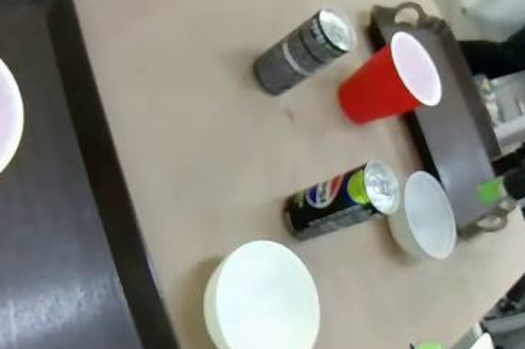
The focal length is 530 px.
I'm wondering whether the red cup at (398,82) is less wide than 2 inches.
no
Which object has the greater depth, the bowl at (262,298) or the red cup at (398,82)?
the red cup
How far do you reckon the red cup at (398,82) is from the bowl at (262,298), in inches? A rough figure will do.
12 inches
